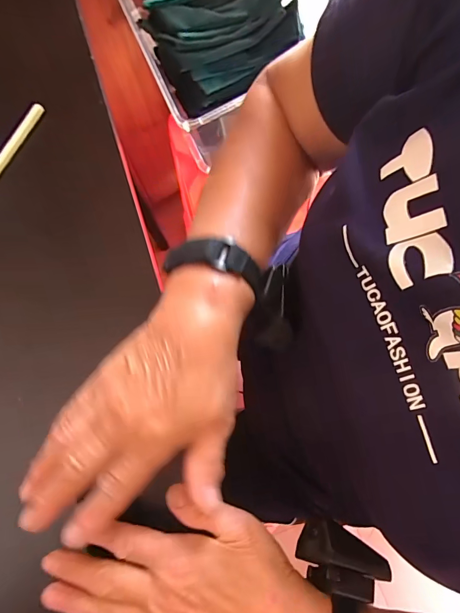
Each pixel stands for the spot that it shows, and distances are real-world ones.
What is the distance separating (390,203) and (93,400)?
20.7 centimetres

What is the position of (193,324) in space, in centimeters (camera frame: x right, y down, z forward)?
(-2.2, 1.6, 23.1)

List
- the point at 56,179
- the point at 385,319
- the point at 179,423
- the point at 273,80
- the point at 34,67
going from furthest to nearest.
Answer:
the point at 56,179
the point at 34,67
the point at 273,80
the point at 179,423
the point at 385,319

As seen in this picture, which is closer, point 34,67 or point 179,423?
point 179,423

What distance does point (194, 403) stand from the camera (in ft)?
0.698

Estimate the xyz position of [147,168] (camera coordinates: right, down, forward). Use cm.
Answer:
(-20.6, -33.6, 104.6)

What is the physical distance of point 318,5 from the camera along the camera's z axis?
1.025 m

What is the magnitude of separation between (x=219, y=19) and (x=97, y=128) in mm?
250

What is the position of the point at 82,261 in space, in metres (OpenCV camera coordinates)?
(-0.218, -0.053, 0.589)

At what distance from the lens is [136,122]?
940 mm

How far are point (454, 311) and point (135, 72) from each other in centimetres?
87.8

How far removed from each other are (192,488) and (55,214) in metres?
0.456

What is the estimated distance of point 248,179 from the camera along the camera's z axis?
28.4cm

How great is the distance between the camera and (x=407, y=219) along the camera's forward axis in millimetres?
169

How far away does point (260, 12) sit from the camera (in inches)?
21.71

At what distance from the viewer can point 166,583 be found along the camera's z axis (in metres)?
0.198

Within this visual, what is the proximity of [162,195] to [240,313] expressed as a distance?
955 mm

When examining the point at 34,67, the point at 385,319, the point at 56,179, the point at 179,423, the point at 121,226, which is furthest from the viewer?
the point at 121,226

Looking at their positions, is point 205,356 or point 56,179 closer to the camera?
point 205,356

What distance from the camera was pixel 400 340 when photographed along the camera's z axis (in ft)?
0.558

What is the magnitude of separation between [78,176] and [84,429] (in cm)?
38.2

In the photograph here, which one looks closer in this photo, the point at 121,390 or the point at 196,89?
the point at 121,390

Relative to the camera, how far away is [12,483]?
1.855 feet
